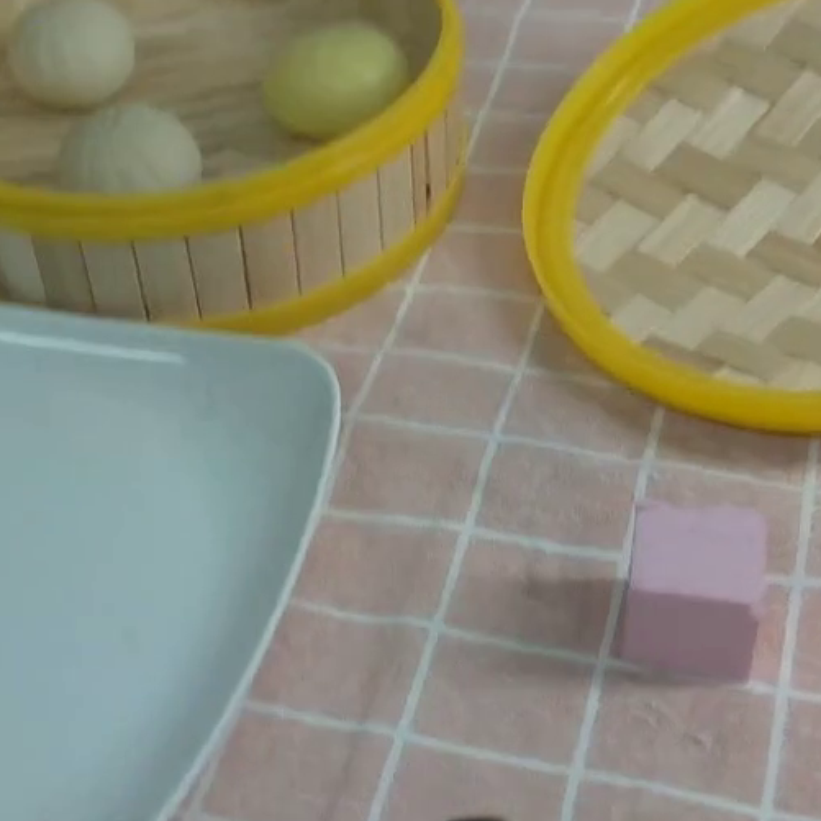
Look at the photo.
Query: To push the yellow bun closer to the small pink cube seen at (698, 562), which way in the camera image should the gripper shove it, left or right?
[A] left
[B] right
Result: B
Query: If this photo were printed on thin paper, held up to a light and viewed from the back, on which side would the small pink cube seen at (698, 562) be: left or right?
[A] right
[B] left
Result: B
Query: To spot the steamer basket seen at (253, 251) near the end of an edge-to-edge sweep of the photo, should the sweep begin at the right or left edge?
[A] right
[B] left
Result: A
